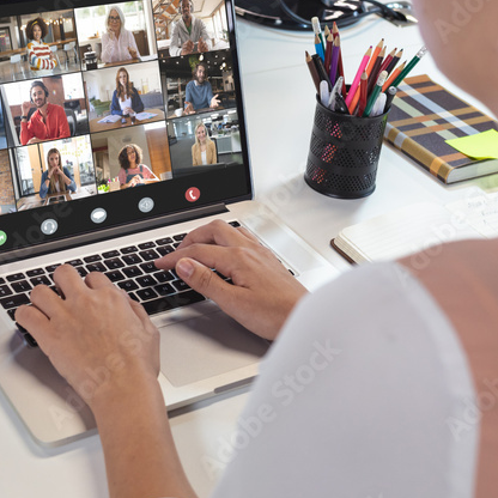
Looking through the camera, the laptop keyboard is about 1.19 meters away.
